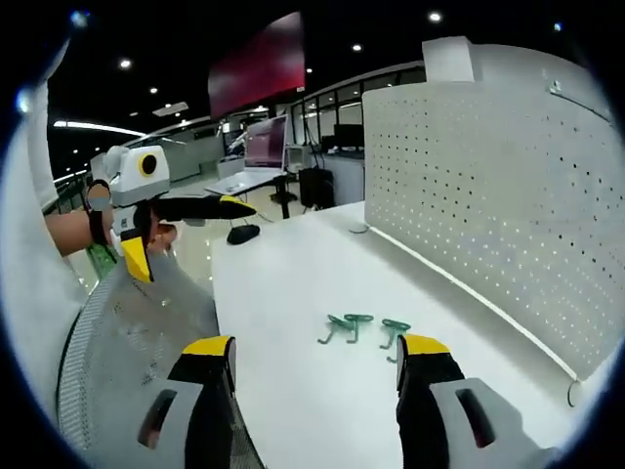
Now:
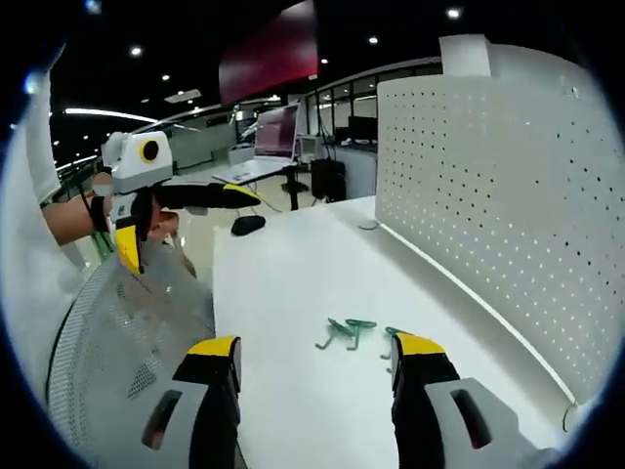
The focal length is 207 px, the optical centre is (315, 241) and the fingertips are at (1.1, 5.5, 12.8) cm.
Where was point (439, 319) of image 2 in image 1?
[435, 310]
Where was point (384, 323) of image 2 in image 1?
[380, 316]
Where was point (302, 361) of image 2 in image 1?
[301, 356]
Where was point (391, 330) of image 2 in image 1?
[387, 322]
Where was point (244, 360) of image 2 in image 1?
[241, 360]
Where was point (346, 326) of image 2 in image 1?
[345, 321]
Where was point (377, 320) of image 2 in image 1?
[374, 314]
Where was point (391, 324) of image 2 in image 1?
[387, 317]
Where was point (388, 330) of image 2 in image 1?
[384, 322]
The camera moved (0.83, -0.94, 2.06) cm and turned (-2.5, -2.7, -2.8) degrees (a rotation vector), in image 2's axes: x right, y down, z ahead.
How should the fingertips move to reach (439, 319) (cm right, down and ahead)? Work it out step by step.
In image 1: (435, 310)
Lens distortion: too large to triangulate
Estimated depth ≈ 26.5 cm
Right of the camera ≈ 19.4 cm
Down from the camera ≈ 12.1 cm
From the fingertips = (right, down, depth) - fingertips = (19.4, 12.1, 26.5) - (1.1, 5.5, 12.8) = (18.3, 6.6, 13.7) cm
Is that point where the fingertips would close? no
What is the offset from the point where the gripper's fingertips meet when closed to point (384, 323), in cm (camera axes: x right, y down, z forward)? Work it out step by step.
In image 1: (380, 316)
Lens distortion: too large to triangulate
Estimated depth ≈ 27.4 cm
Right of the camera ≈ 10.0 cm
Down from the camera ≈ 12.0 cm
From the fingertips = (right, down, depth) - fingertips = (10.0, 12.0, 27.4) - (1.1, 5.5, 12.8) = (8.9, 6.5, 14.6) cm
Is that point where the fingertips would close? no
